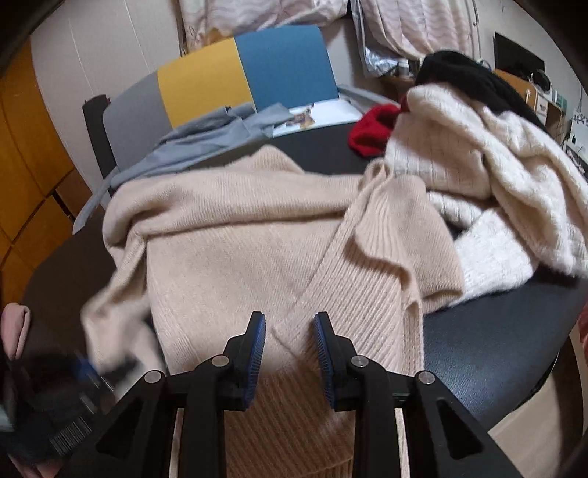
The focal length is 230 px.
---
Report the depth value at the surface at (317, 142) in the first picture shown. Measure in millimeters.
Close to 375mm.
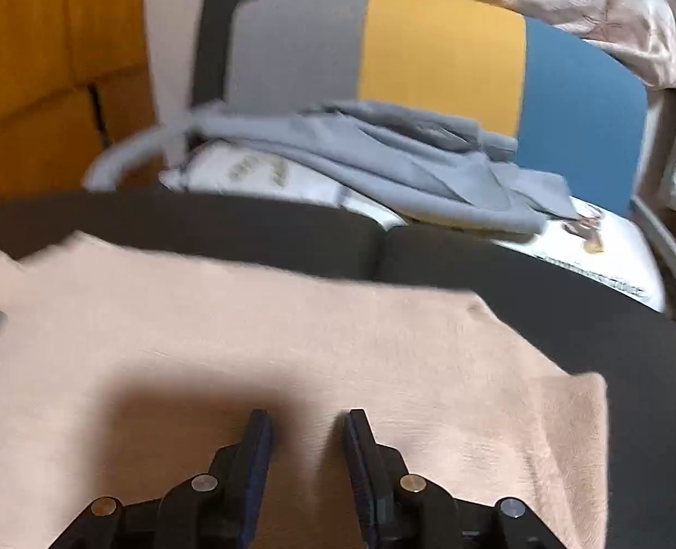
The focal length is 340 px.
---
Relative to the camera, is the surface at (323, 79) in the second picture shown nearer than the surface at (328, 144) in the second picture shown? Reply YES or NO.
NO
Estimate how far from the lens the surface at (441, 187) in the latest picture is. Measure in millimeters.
That's 537mm.
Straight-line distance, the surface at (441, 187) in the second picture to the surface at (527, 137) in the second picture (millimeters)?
Close to 325mm.
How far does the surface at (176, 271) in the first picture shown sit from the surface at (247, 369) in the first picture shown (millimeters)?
About 111mm, straight-line.
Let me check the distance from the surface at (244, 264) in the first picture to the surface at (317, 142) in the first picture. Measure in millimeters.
Straight line: 319mm.
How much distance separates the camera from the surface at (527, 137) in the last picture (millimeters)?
That's 634mm.
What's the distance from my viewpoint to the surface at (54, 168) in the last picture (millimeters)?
Around 739mm.
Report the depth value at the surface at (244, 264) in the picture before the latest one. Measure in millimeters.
Maybe 151mm.
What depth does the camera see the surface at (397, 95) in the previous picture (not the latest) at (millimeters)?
The camera is 892mm from the surface at (397, 95) in the previous picture (not the latest).
